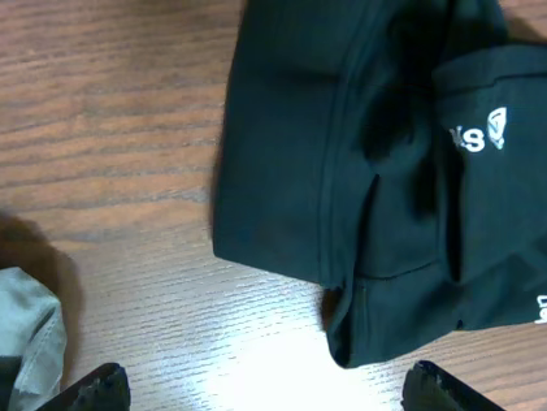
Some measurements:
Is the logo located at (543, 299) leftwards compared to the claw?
no

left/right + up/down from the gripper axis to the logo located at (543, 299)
right: 6.8 inches / down: 3.1 inches

